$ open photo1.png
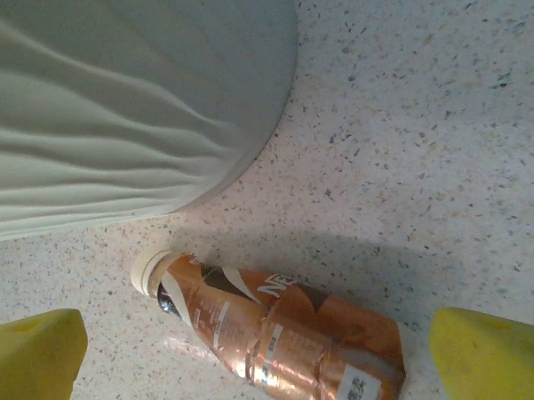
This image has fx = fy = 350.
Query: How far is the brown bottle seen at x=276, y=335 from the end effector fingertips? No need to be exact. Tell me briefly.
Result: Around 0.07m to the brown bottle seen at x=276, y=335.
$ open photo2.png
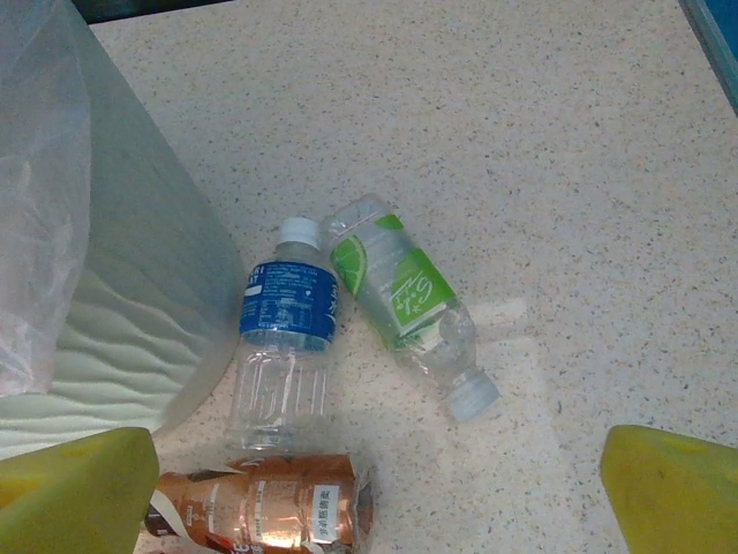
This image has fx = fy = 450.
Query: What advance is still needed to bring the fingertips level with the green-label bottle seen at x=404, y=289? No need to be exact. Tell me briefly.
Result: Close to 0.18m.
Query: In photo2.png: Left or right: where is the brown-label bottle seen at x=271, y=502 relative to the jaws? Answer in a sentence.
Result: That's left.
